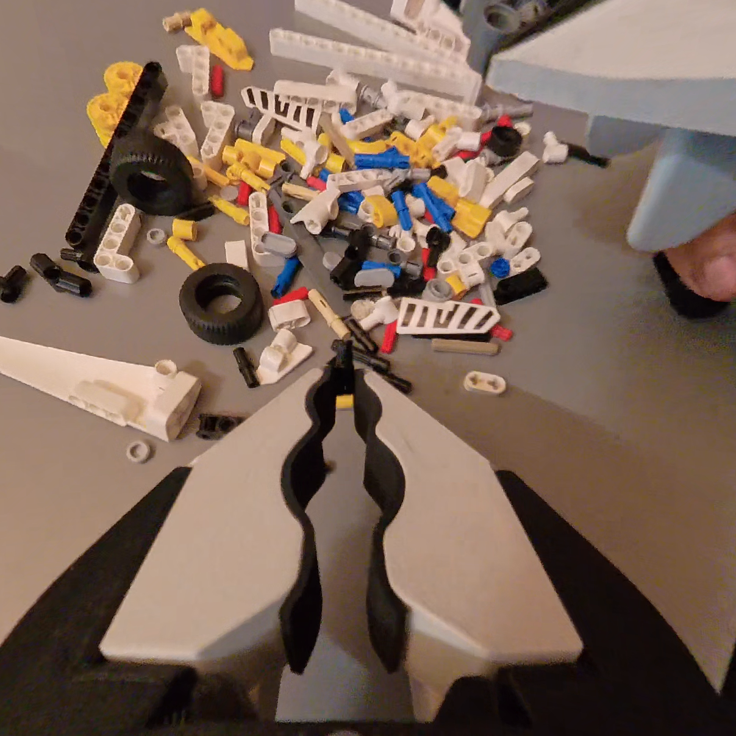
> Say whether point (x=441, y=335) sits closer to the lens than point (x=144, y=459) does. (yes/no)
no
> What depth does the camera see point (x=443, y=430) at? Round it.
Roughly 4 inches from the viewpoint.
> In this picture, how far from the camera is point (x=710, y=48)? Round it.
Looks like 4 inches.
> I want to know how far point (x=174, y=405) is from the camera. Round it.
Looks like 6 inches.
